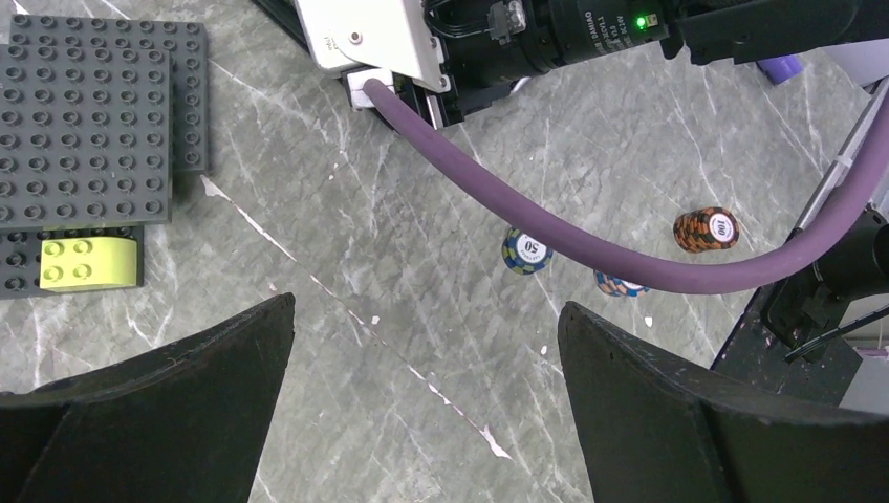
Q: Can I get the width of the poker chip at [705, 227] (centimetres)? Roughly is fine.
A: To grasp the poker chip at [705, 227], the gripper must open about 4 cm.
